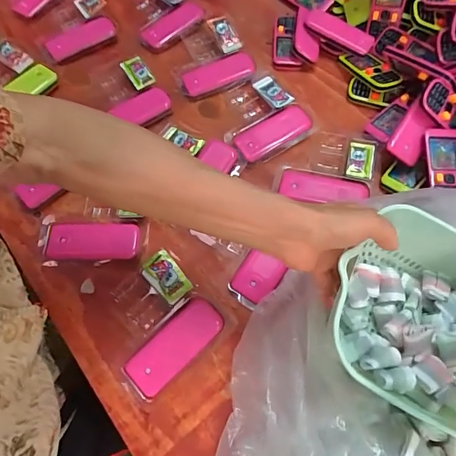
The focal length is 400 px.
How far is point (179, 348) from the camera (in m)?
0.40
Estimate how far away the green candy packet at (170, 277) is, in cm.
43.0
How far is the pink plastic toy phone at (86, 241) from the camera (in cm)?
45.9
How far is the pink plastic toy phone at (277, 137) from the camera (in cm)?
52.6
